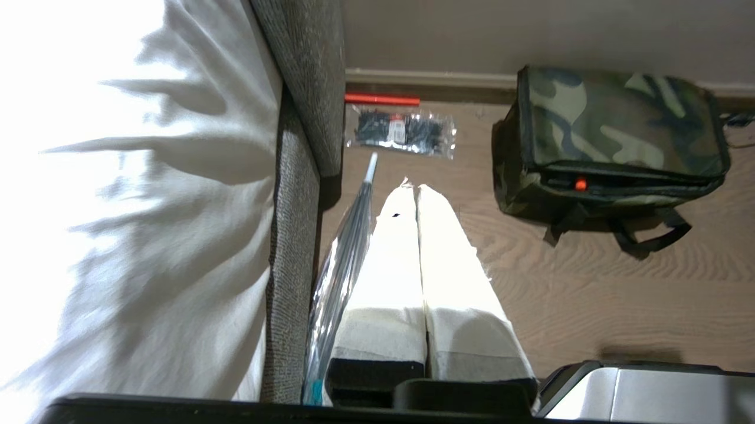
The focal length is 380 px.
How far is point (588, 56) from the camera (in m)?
0.699
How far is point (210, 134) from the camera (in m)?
0.245
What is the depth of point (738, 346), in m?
0.661
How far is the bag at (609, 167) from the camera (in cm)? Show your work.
Actual size ≈ 24.7 cm
Endpoints: (603, 219), (620, 73)
Apparent size = √((620 - 603)² + (219 - 73)²) = 147 px
Depth = focal length · actual size / apparent size = 380 · 24.7 / 147 = 63.9 cm
